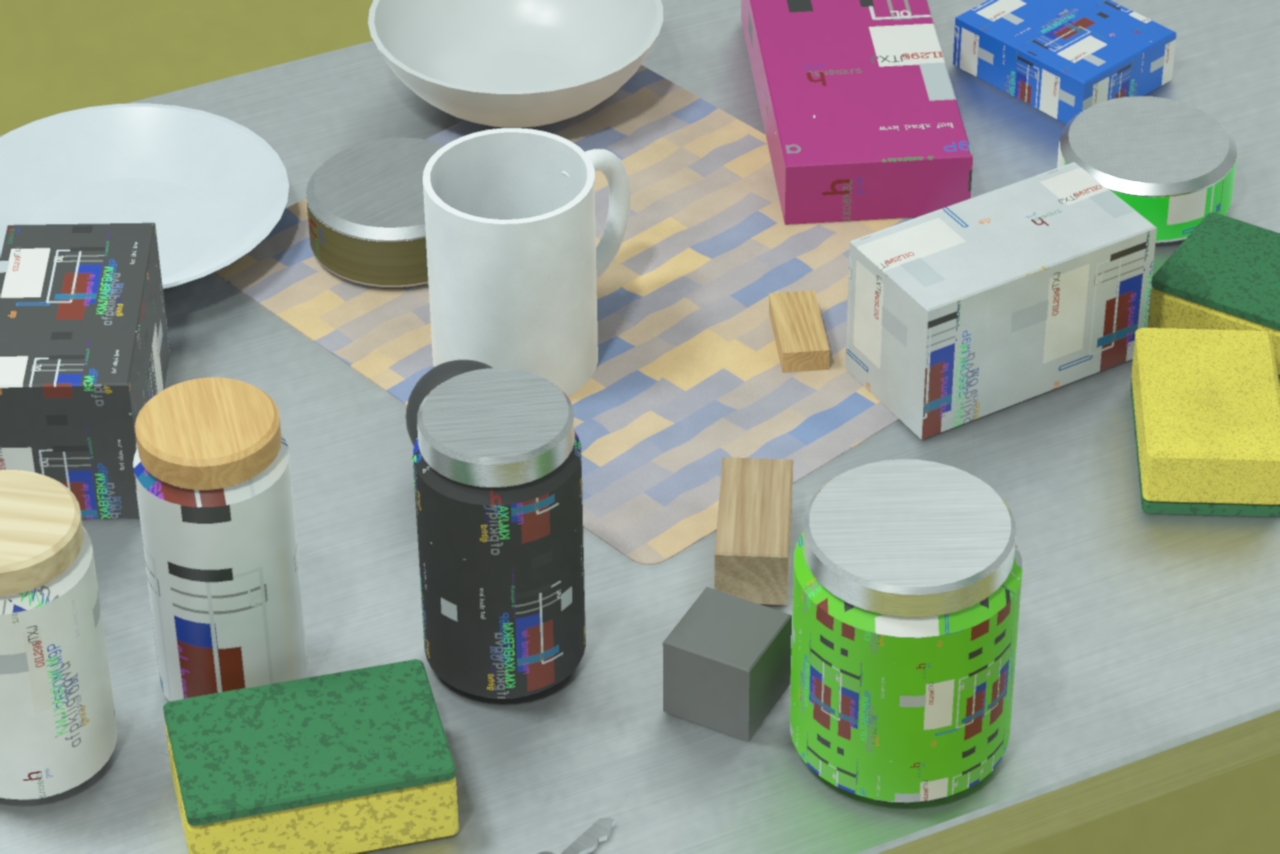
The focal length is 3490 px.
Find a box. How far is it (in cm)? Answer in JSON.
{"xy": [80, 355], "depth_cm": 148.6}
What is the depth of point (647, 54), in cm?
174.2
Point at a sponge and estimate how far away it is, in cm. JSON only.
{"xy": [1206, 422], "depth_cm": 150.8}
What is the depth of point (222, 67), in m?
3.200
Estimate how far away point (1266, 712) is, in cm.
141.4
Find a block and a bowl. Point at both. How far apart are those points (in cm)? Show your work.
Block: pixel (727, 663), depth ≈ 138.1 cm
Bowl: pixel (515, 53), depth ≈ 180.6 cm
Difference in the image plane ≈ 30.3 cm
Depth difference = 180.6 - 138.1 = 42.5 cm
Total distance = √(difference in the image plane² + depth difference²) = √(30.3² + 42.5²) = 52.2 cm
